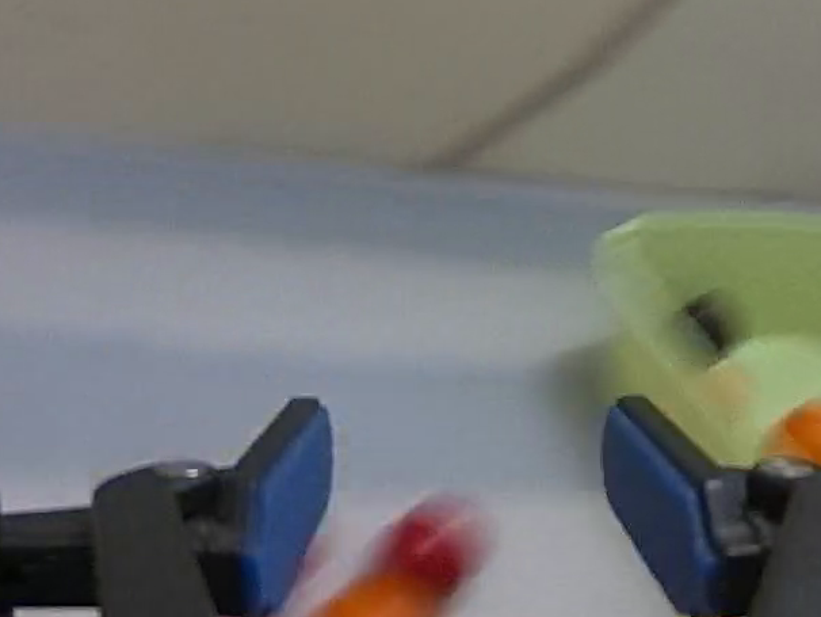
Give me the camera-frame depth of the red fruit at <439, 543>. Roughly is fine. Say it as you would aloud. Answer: Twenty-four centimetres.
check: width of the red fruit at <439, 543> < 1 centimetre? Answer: No.
